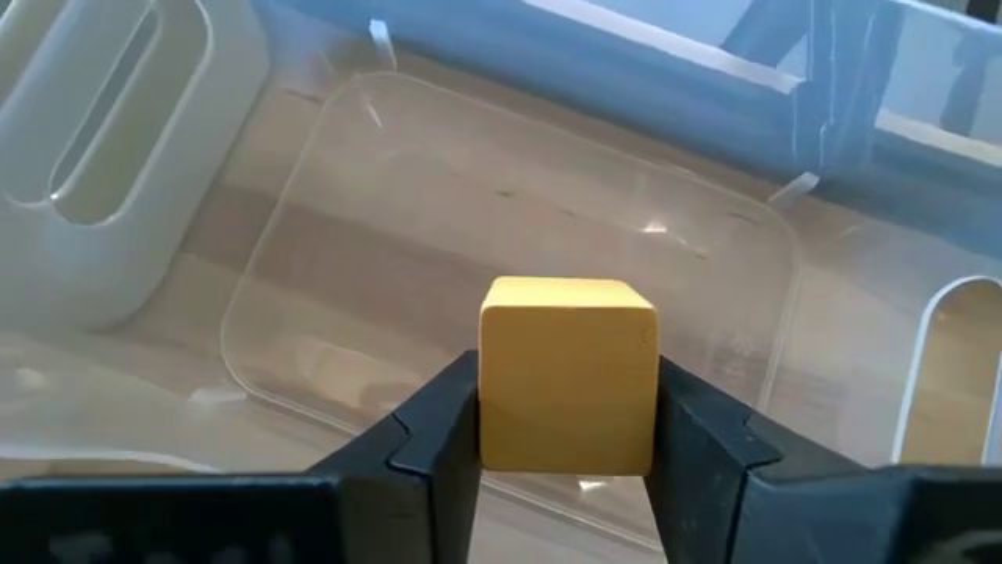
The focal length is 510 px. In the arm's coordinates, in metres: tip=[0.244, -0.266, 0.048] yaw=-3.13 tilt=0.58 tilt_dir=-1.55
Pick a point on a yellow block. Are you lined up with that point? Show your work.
Yellow block: pixel (569, 328)
Going straight down, the gripper lands at: (559, 370)
Offset right in the image ~ 0.000 m
Offset up in the image ~ 0.005 m
Image right, in the arm's axes = (cos(yaw), sin(yaw)) = (cos(-3.13), sin(-3.13)) = (-1.000, -0.012)
Image up, in the arm's axes = (-sin(yaw), cos(yaw)) = (0.012, -1.000)
Move = offset right * image right + offset up * image up = 0.000 * (-1.000, -0.012) + 0.005 * (0.012, -1.000) = (0.000, -0.005) m
Target = tip + move = (0.244, -0.266) + (0.000, -0.005) = (0.244, -0.271) m
Distance to move = sqrt(0.000**2 + (-0.005)**2) = 0.005 m
Lined up (within 0.02 m)? 0.005 < 0.02, so yes
